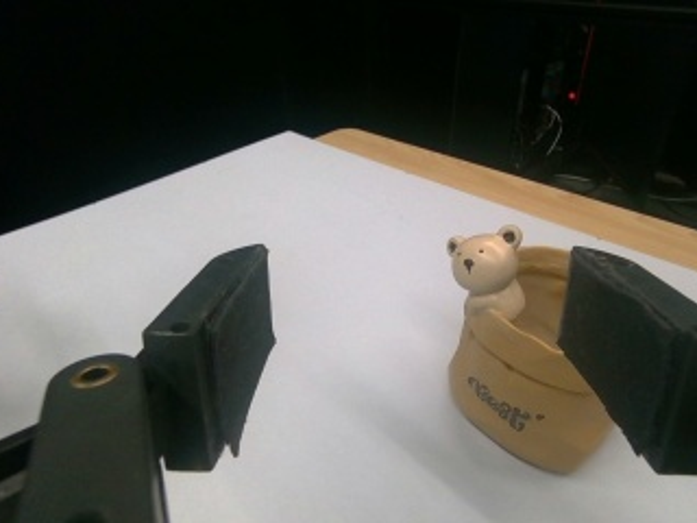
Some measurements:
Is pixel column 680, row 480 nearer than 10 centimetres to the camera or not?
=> no
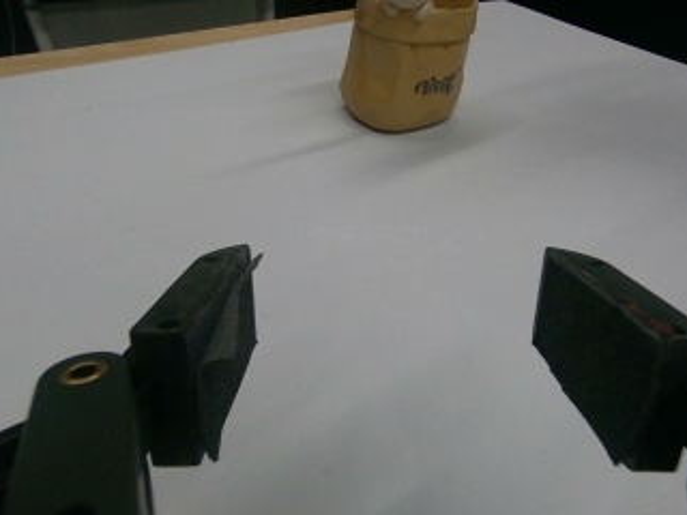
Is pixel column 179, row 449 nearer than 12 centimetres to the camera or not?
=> yes
